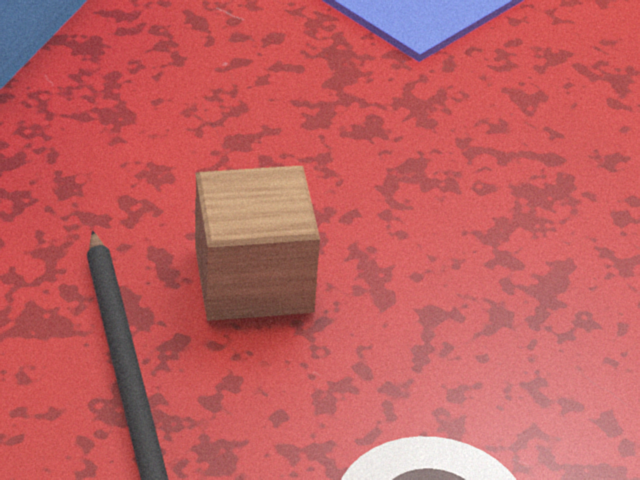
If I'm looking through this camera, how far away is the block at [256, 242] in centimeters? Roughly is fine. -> 57
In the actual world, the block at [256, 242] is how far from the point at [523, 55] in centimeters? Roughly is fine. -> 18
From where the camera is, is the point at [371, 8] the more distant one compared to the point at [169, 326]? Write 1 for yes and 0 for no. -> 1
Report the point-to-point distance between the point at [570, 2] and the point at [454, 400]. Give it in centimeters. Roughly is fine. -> 23
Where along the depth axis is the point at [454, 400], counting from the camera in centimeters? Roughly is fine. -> 57
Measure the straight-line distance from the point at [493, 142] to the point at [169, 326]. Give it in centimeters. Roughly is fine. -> 15
